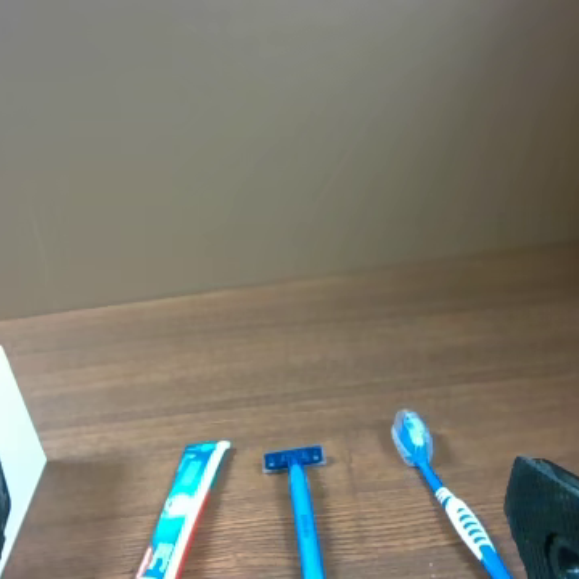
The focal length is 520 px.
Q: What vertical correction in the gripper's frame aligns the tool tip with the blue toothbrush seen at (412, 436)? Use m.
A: Move the gripper 0.159 m down.
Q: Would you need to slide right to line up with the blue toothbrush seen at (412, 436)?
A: yes
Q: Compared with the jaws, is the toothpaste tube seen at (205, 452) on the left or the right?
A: Left.
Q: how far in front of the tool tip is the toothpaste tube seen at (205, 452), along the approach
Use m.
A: Around 0.209 m forward.
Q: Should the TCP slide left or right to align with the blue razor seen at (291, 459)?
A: Going by the photo, right.
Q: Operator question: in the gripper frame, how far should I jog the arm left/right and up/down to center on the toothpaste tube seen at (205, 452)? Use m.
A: Go 0.046 m left and 0.183 m down.
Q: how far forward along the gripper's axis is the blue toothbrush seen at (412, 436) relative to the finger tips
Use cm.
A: About 19.9 cm along the axis.
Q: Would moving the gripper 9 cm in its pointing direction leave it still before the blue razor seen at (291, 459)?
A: yes
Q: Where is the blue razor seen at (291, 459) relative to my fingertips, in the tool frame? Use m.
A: Move the gripper 0.013 m right, 0.179 m down and 0.200 m forward.
